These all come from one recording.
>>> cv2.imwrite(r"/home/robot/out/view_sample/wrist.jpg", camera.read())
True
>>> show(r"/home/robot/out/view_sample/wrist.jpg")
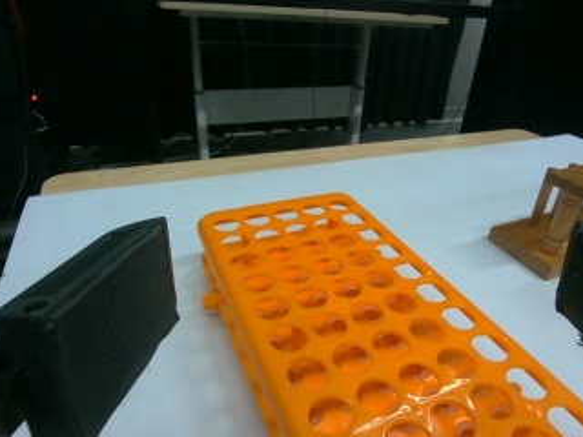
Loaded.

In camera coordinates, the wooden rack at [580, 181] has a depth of 27.9 centimeters.
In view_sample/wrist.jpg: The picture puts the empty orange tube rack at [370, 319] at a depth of 21.4 centimeters.
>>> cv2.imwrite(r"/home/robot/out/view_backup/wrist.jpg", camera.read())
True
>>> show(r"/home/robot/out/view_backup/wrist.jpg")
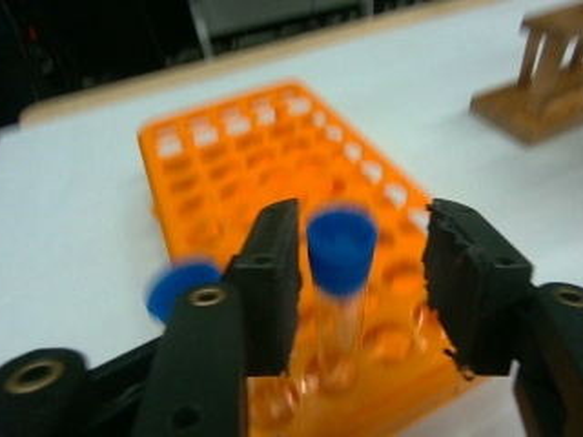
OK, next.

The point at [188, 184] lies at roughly 23.2 centimeters from the camera.
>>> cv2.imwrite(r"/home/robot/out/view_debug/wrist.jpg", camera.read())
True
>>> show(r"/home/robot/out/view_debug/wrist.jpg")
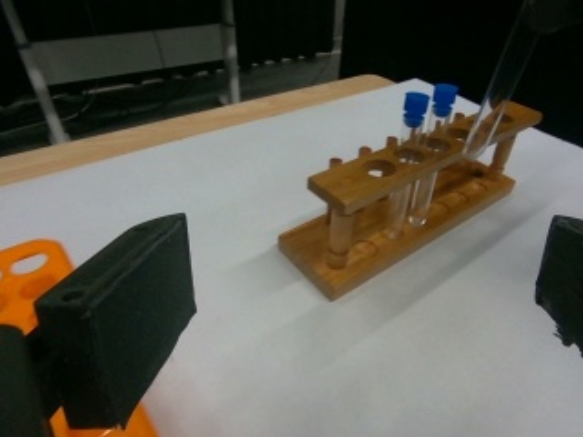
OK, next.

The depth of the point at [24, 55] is 142.5 centimeters.
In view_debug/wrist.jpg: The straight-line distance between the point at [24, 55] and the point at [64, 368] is 171.1 centimeters.
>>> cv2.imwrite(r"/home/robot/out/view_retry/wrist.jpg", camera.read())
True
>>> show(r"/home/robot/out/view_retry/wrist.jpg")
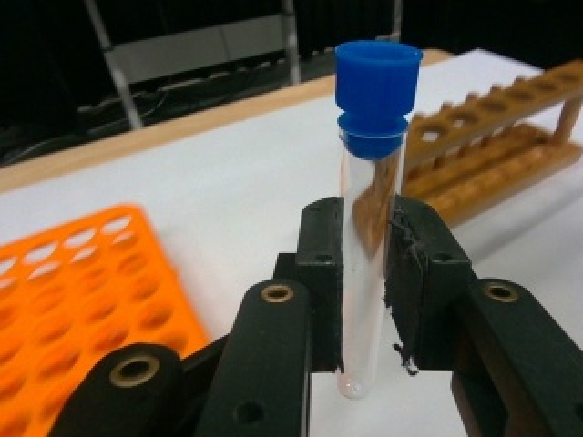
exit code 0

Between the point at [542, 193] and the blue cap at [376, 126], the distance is 32.6 centimeters.
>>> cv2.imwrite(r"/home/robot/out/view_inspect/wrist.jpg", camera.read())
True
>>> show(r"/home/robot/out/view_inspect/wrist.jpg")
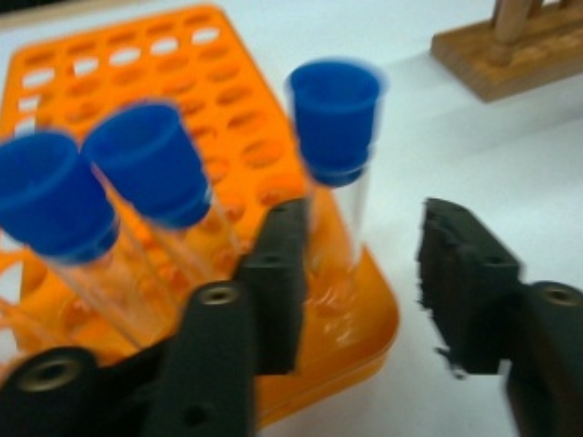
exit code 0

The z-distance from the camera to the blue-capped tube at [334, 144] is 7.2 centimeters.
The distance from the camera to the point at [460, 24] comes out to 30.0 centimeters.
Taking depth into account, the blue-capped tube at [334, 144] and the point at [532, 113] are 21.2 centimeters apart.
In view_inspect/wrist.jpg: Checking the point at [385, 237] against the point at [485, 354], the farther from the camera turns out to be the point at [385, 237].
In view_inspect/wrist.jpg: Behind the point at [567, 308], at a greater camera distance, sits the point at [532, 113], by 16.5 centimeters.
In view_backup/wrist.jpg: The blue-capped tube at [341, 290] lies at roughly 8.3 centimeters from the camera.
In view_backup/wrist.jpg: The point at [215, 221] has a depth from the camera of 20.2 centimeters.
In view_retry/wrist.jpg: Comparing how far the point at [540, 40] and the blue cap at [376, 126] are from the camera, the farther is the point at [540, 40].
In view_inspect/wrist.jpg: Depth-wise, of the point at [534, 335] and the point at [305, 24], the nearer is the point at [534, 335].
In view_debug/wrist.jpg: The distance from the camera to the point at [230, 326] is 26.2 centimeters.
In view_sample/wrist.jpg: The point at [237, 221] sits 28.8 centimeters from the camera.
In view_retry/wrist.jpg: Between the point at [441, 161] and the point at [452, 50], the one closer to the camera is the point at [441, 161].
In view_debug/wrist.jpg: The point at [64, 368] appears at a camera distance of 6.6 centimeters.
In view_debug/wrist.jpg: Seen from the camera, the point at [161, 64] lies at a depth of 173.3 centimeters.
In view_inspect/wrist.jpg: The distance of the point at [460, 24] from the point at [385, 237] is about 21.7 centimeters.
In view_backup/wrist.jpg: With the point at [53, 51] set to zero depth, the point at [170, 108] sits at -134.8 centimeters.
